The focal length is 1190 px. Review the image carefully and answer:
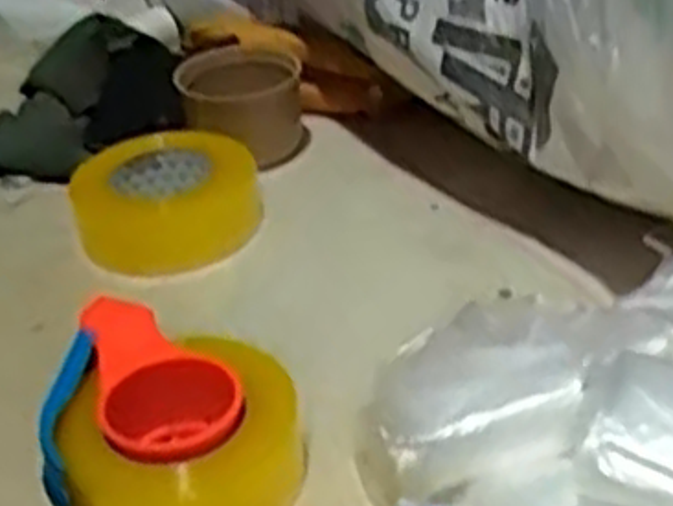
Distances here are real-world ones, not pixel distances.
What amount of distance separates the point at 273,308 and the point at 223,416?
7.00 inches

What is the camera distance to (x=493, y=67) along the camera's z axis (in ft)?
2.58

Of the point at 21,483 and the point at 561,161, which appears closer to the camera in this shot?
the point at 21,483

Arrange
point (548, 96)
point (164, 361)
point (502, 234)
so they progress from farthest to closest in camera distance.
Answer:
point (502, 234)
point (548, 96)
point (164, 361)

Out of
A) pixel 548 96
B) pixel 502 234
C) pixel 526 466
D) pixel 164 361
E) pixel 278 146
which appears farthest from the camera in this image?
pixel 278 146

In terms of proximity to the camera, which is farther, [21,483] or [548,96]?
[548,96]

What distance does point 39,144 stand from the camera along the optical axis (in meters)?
0.91

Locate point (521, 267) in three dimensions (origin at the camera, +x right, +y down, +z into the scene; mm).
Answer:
(124, 10, 802)

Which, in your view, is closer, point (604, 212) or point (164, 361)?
point (164, 361)

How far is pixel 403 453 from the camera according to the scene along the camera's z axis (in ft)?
1.90

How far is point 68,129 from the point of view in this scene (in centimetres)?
92.1

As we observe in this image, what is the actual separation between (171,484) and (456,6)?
377mm

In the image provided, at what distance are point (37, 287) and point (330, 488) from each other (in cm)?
26.6

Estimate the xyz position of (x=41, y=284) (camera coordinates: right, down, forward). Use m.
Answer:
(-0.199, 0.021, 0.803)

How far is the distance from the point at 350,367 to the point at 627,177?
20.4 cm

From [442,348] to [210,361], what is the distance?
12.8cm

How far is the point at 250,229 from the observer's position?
83.9 centimetres

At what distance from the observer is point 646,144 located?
2.284 ft

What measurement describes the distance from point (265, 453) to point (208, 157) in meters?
0.31

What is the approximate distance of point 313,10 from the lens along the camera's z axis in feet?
3.03

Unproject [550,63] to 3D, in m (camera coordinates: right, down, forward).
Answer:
(0.134, -0.119, 0.748)

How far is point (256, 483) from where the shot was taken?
1.997 ft

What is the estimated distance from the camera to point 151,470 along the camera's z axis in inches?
24.18
